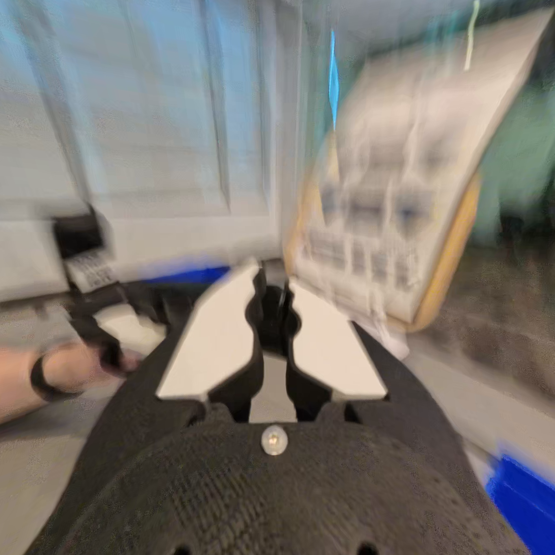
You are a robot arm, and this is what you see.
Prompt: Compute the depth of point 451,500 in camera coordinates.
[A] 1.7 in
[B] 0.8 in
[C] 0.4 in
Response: [A]

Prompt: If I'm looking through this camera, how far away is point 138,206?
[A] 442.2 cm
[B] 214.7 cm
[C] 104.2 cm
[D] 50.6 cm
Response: [B]

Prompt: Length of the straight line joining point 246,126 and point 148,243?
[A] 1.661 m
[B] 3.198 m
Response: [A]

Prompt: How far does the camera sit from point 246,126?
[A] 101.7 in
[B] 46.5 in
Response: [A]

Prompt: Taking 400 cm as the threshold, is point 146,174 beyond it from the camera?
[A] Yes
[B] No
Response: [B]

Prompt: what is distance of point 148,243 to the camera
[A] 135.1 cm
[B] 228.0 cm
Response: [B]

